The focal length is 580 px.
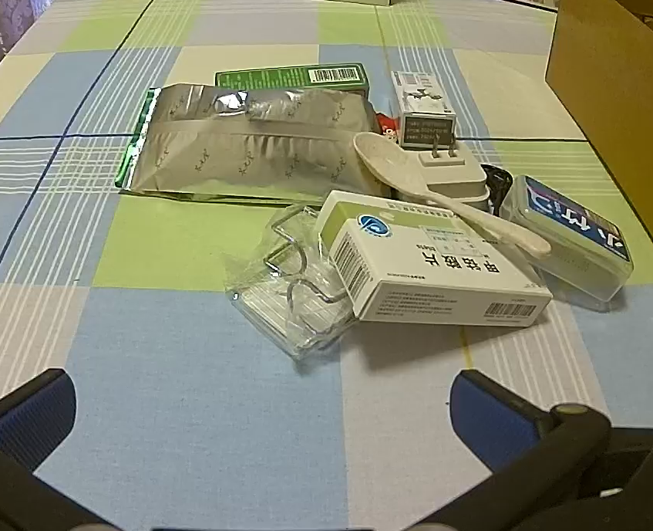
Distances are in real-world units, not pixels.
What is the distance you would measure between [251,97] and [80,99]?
21.1 centimetres

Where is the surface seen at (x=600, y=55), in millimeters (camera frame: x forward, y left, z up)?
(424, -235, 172)

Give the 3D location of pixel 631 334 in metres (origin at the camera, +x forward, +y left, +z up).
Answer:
(0.316, -0.187, -0.044)

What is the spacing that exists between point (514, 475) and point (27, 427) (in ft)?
0.294

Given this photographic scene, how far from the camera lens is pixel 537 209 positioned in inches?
12.23

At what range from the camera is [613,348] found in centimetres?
30.9

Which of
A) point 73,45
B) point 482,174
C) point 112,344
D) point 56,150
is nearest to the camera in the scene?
point 112,344

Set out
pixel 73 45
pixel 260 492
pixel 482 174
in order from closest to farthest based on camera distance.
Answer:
pixel 260 492, pixel 482 174, pixel 73 45

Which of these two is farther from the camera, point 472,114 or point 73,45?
point 73,45

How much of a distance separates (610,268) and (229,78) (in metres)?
0.294

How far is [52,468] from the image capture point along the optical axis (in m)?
0.240

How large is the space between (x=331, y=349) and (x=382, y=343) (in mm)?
27

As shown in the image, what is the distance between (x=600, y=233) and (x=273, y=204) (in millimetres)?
214

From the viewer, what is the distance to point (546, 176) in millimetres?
430

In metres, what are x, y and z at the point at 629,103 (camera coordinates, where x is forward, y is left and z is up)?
(0.389, -0.238, 0.120)

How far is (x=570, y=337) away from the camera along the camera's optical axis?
316 mm

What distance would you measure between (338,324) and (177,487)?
11.9 cm

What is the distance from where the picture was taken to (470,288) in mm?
278

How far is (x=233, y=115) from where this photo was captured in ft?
1.204

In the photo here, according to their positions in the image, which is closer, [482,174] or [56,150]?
[482,174]

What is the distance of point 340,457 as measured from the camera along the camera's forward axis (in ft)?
0.850

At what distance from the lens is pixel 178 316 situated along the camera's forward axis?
0.314m

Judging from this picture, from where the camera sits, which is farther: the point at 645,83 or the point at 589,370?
the point at 645,83
